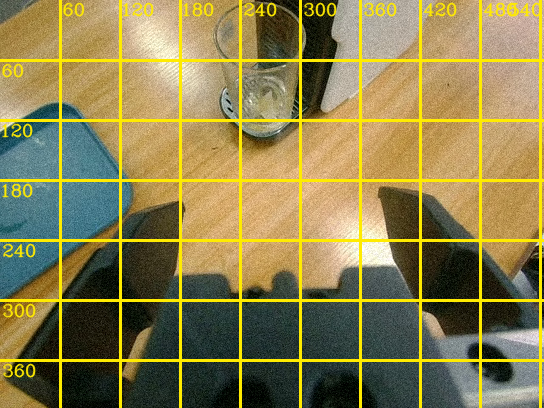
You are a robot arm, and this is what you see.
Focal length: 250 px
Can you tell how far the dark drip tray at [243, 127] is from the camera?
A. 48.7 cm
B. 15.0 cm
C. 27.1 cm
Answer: C.
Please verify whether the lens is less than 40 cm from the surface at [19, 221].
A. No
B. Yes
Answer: B.
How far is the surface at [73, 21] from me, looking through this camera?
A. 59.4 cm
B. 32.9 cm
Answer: B.
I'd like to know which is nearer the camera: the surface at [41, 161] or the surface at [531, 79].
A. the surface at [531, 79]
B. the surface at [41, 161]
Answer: B.
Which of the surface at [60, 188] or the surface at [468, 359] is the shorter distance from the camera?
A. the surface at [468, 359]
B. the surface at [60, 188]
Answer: A.
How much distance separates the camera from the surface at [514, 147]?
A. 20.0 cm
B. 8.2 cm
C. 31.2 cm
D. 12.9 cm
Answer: C.
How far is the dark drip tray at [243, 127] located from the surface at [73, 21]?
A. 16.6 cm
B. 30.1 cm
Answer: B.
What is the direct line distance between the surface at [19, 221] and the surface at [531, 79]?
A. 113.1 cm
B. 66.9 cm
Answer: B.
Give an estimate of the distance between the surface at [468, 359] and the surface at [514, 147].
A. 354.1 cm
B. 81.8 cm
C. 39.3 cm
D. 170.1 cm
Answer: C.
